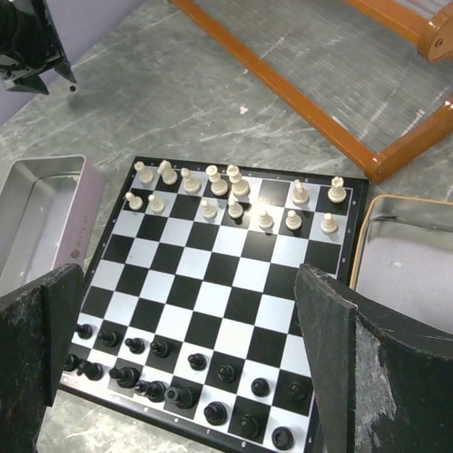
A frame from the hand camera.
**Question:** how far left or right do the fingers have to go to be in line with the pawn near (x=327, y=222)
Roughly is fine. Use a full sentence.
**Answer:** The horizontal offset in the image from the tool tip to the pawn near (x=327, y=222) is 0.13 m to the right.

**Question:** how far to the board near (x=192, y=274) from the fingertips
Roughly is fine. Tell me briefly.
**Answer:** Distance from the fingertips to the board: 0.28 m.

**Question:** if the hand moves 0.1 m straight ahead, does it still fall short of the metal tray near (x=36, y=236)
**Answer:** Yes.

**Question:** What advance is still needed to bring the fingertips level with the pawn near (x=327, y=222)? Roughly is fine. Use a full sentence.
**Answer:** Along the tool axis, the pawn near (x=327, y=222) sits beyond the tool tip by 0.18 m.

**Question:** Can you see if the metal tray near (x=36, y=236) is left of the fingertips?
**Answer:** Yes.

